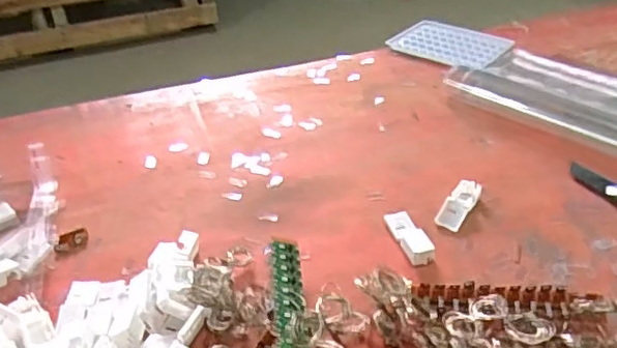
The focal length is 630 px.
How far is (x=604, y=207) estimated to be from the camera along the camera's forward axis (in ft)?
1.653

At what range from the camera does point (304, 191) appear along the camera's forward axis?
541 mm

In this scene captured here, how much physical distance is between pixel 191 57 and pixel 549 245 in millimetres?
1835

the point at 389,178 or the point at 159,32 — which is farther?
the point at 159,32

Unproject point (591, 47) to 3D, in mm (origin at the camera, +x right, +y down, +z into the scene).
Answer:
(333, -149, 739)

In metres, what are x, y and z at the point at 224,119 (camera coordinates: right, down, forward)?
(-0.087, -0.056, 0.644)

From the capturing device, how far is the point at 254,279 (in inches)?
17.96

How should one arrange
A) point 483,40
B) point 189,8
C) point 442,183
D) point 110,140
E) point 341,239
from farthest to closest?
point 189,8
point 483,40
point 110,140
point 442,183
point 341,239

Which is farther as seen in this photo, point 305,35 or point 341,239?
point 305,35

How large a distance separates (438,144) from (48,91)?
6.065ft

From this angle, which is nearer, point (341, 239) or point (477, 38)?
point (341, 239)

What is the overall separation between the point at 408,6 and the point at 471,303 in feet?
6.956

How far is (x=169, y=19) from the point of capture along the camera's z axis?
2062 millimetres

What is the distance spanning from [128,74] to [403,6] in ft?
3.447

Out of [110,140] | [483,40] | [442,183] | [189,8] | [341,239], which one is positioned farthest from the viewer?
[189,8]

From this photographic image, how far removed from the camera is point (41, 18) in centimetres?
195.1

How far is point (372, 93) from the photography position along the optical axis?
67.2 centimetres

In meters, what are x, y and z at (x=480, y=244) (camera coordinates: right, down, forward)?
(0.131, 0.054, 0.479)

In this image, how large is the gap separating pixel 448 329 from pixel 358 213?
5.43 inches

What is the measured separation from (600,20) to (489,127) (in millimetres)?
324

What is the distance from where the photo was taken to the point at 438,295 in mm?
425

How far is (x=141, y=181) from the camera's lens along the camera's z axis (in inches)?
22.09

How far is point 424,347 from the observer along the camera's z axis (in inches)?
15.55
